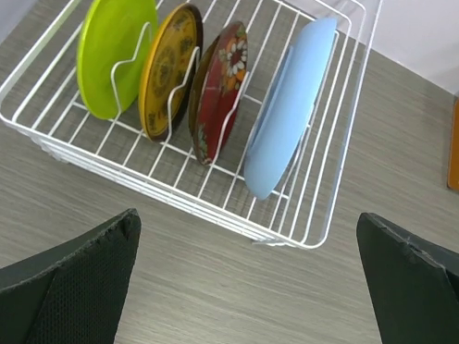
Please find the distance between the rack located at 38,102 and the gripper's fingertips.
approximately 365 mm

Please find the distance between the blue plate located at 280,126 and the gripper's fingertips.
approximately 156 mm

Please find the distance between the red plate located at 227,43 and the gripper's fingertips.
approximately 262 mm

